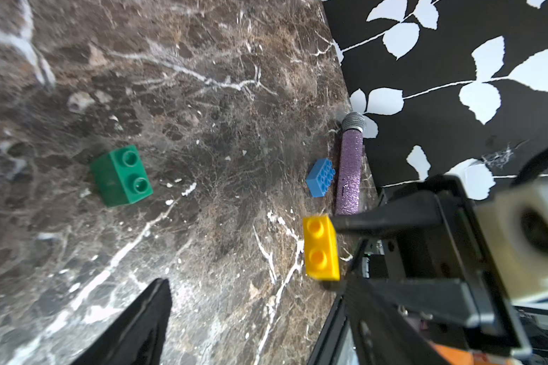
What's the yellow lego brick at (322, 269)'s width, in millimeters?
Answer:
19 millimeters
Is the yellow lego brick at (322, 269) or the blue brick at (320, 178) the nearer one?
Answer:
The yellow lego brick
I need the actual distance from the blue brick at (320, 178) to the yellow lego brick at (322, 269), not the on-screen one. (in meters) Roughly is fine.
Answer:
0.24 meters
